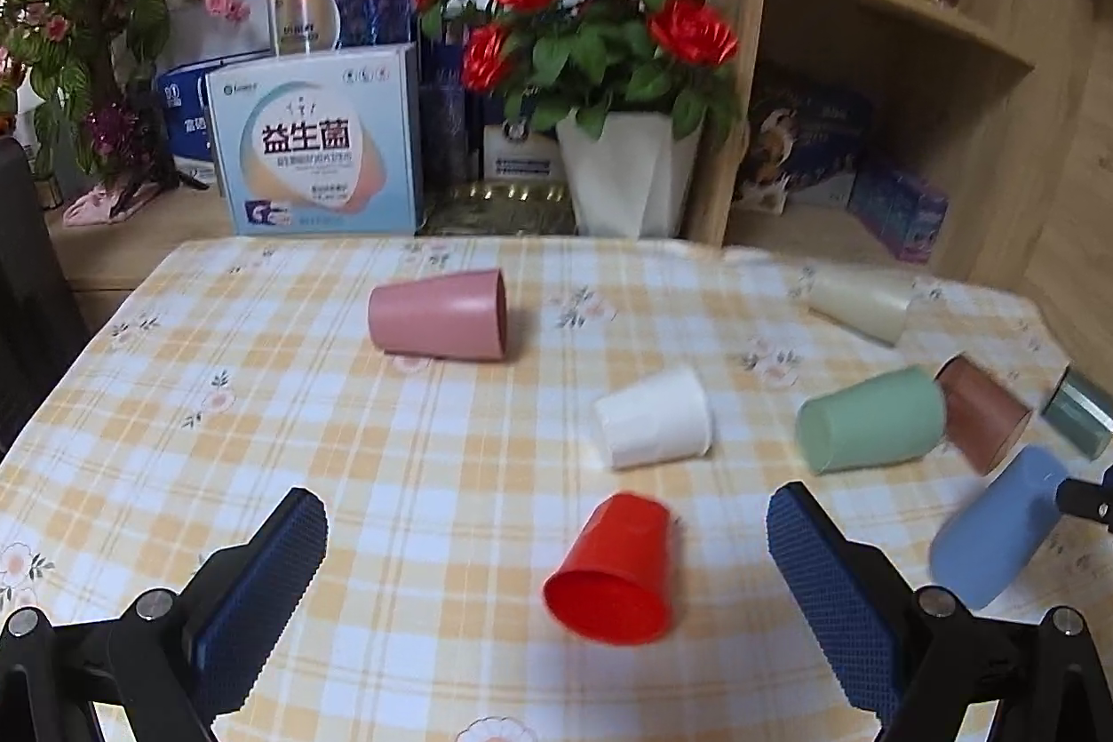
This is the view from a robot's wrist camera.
Printing this photo line by line beginning at the top, would the blue cup at column 993, row 538 start printing earlier than the pink cup at column 450, row 316?
[A] yes
[B] no
[B]
To shrink the gap between the pink cup at column 450, row 316 and the blue cup at column 993, row 538, which way in the picture should the pink cup at column 450, row 316 be slid, right or left?
[A] right
[B] left
[A]
In the picture, is moving to the blue cup at column 993, row 538 from the centre a move away from or towards the left edge?
[A] towards
[B] away from
[B]
Counting pixel columns from the left edge, does the red cup at column 608, row 594 sit in a higher-numbered column than the green cup at column 890, row 417?
[A] no
[B] yes
[A]
Which side of the frame, right or left, would you cut away to lose the pink cup at column 450, row 316 while keeping the green cup at column 890, row 417?
[A] right
[B] left
[B]
Is it correct to say that the pink cup at column 450, row 316 sits nearer to the camera than the red cup at column 608, row 594?
[A] no
[B] yes
[A]
